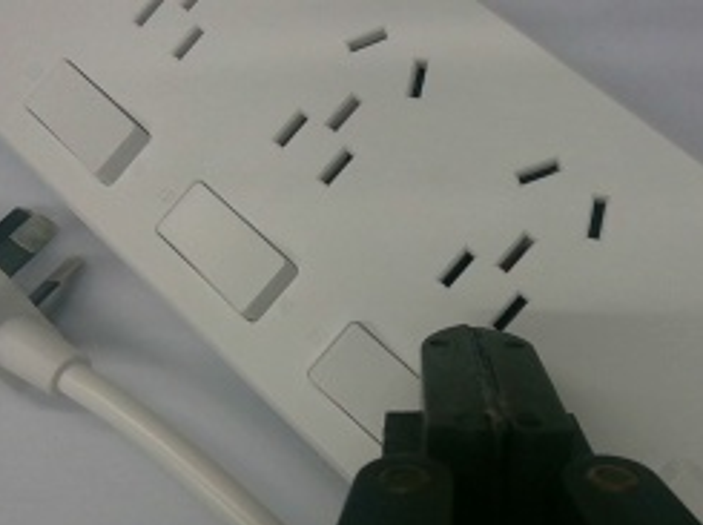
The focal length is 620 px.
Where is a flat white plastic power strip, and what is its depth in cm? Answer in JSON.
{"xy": [672, 271], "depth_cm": 10.8}
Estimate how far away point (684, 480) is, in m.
0.103
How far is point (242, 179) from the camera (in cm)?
12.3
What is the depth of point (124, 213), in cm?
12.6
